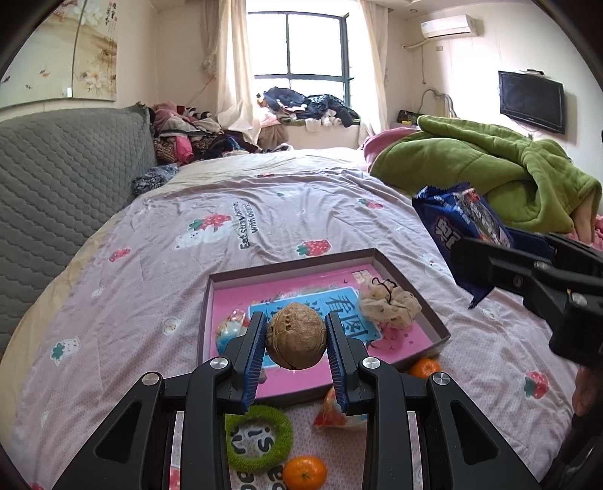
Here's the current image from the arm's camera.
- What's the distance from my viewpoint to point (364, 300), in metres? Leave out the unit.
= 0.288
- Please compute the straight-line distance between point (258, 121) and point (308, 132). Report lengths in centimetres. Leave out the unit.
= 68.1
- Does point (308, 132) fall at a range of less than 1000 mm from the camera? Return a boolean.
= False
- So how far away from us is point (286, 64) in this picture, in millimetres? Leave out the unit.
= 2481
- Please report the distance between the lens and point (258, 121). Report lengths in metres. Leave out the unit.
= 2.178
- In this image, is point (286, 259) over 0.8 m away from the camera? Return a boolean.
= False
